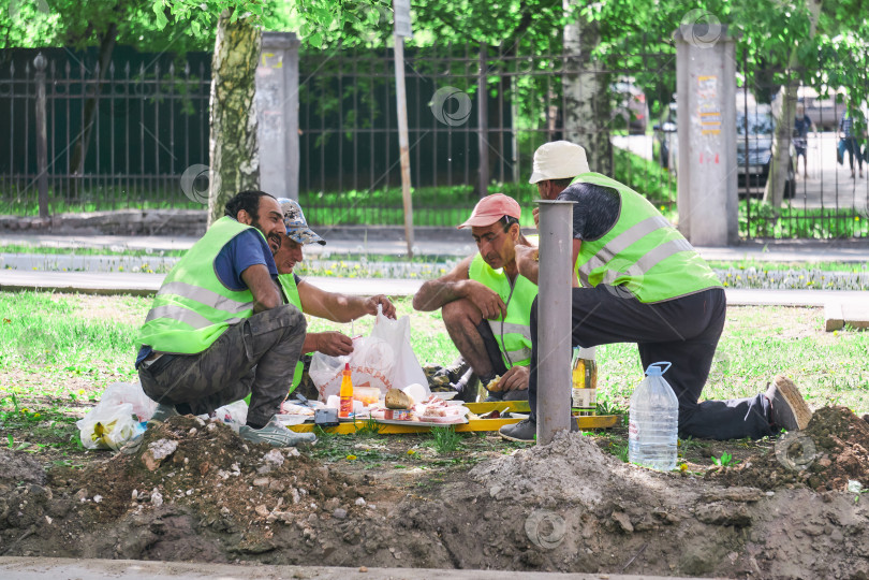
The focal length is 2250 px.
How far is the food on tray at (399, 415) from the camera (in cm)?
1153.9
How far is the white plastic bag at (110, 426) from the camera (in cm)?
1058.6
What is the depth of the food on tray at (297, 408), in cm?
1182.8
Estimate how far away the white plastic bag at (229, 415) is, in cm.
1120.3
